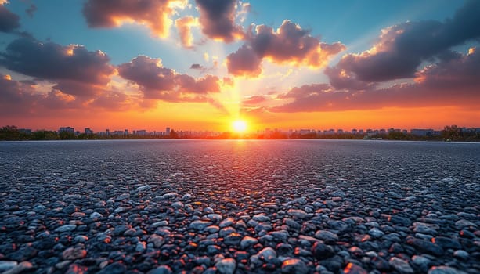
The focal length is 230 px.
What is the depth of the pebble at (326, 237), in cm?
22.0
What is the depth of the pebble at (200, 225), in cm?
25.1
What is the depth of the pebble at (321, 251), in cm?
19.4
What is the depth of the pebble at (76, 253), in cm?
18.9
